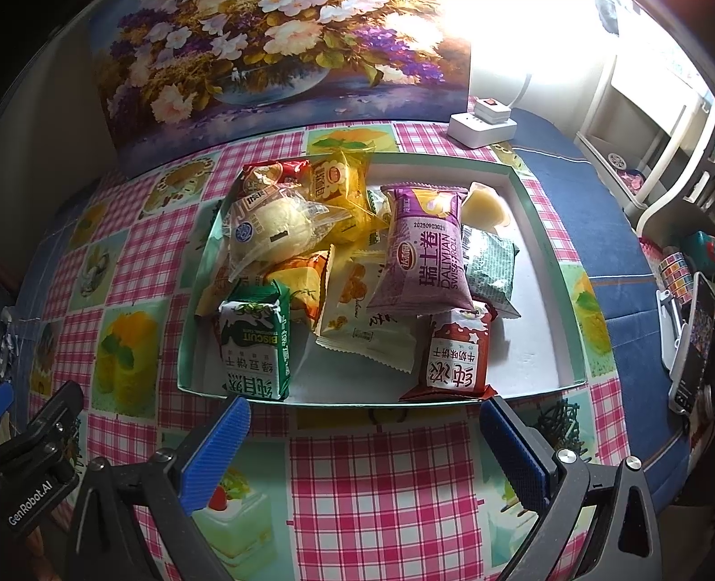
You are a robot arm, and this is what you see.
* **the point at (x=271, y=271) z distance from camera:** 7.1 in
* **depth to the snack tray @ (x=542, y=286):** 8.1 in
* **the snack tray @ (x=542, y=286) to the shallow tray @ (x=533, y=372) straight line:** 3.1 in
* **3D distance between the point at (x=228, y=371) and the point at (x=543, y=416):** 9.0 in
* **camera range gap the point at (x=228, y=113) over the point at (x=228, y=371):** 6.2 in
